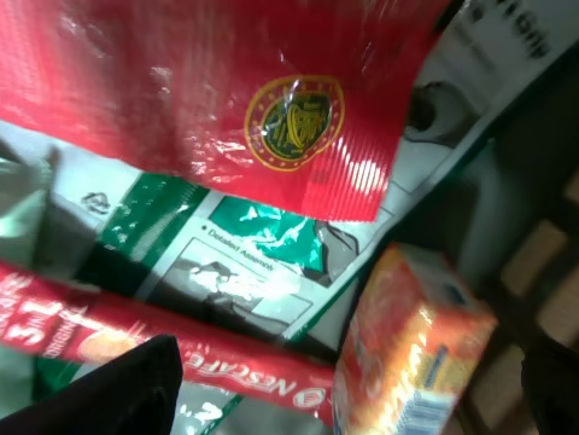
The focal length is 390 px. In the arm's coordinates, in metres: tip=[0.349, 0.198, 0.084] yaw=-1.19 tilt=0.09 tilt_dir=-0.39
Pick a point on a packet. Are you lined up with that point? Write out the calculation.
Packet: pixel (422, 326)
Spot straight below the gripper: (337, 259)
Offset right in the picture ≈ 0.021 m
Offset up in the picture ≈ 0.002 m
Picture right, in the arm's axes = (cos(yaw), sin(yaw)) = (cos(-1.19), sin(-1.19)) = (0.372, -0.928)
Picture up, in the arm's axes = (-sin(yaw), cos(yaw)) = (0.928, 0.372)
Move = offset right · picture right + offset up · picture up = 0.021 · (0.372, -0.928) + 0.002 · (0.928, 0.372) = (0.010, -0.019) m
Target = tip + move = (0.349, 0.198) + (0.010, -0.019) = (0.359, 0.179) m
Distance to move = √(0.010² + (-0.019)²) = 0.021 m
Lined up (within 0.02 m)? 0.021 ≥ 0.02, so no
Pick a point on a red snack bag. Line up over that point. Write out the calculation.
Red snack bag: pixel (240, 94)
Spot straight below the gripper: (337, 259)
Offset right in the picture ≈ -0.025 m
Offset up in the picture ≈ 0.059 m
Picture right, in the arm's axes = (cos(yaw), sin(yaw)) = (cos(-1.19), sin(-1.19)) = (0.372, -0.928)
Picture up, in the arm's axes = (-sin(yaw), cos(yaw)) = (0.928, 0.372)
Move = offset right · picture right + offset up · picture up = -0.025 · (0.372, -0.928) + 0.059 · (0.928, 0.372) = (0.045, 0.045) m
Target = tip + move = (0.349, 0.198) + (0.045, 0.045) = (0.394, 0.243) m
Distance to move = √(0.045² + 0.045²) = 0.064 m
Already lined up (within 0.02 m)? 0.064 ≥ 0.02, so no
